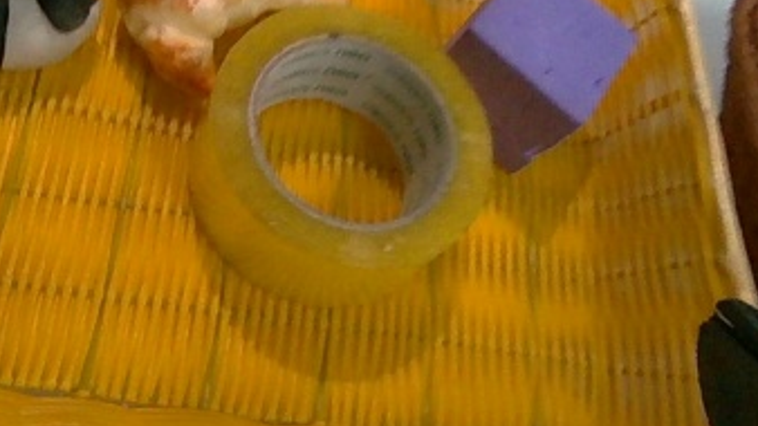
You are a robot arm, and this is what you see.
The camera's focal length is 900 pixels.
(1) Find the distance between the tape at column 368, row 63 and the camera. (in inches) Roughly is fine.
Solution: About 14 inches
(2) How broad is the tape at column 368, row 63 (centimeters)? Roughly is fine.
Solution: About 10 centimeters
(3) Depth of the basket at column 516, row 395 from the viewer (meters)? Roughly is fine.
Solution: About 0.34 meters
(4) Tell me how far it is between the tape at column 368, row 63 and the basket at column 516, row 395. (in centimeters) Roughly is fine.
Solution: About 14 centimeters
